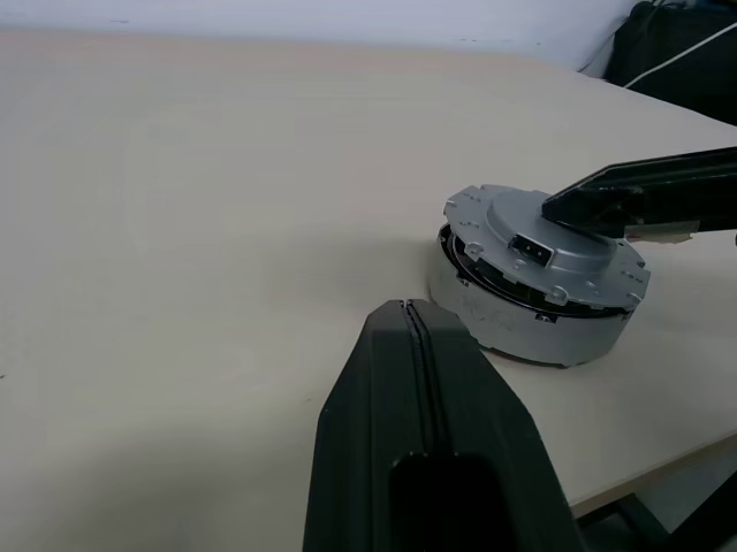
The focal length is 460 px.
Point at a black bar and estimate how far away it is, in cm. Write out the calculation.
Location: (644, 196)
Edge pixels: (636, 162), (647, 239)
Apparent size = sqrt((647 - 636)^2 + (239 - 162)^2) = 78 px
True size: about 3.0 cm
Depth = focal length * true size / apparent size = 460 * 3.0 / 78 = 17.7 cm
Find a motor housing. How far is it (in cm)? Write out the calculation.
Location: (524, 328)
Edge pixels: (440, 246), (635, 309)
Apparent size = sqrt((635 - 440)^2 + (309 - 246)^2) = 205 px
True size: about 7.9 cm
Depth = focal length * true size / apparent size = 460 * 7.9 / 205 = 17.7 cm
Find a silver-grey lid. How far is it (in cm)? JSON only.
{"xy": [541, 247], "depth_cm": 17.6}
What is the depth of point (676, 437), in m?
0.172
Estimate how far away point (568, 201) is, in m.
0.181
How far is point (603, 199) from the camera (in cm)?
17.2
